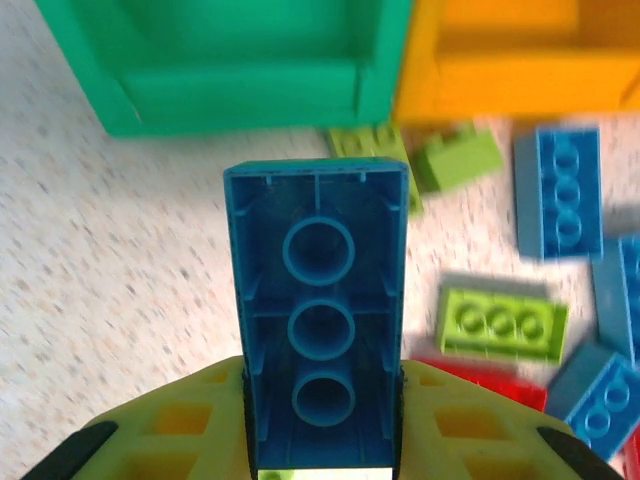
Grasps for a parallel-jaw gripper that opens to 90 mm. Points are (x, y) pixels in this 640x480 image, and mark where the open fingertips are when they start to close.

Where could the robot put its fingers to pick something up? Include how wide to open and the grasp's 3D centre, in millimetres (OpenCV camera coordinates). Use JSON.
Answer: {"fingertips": [[419, 350], [564, 283]], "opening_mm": 85, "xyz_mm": [91, 41, 203]}

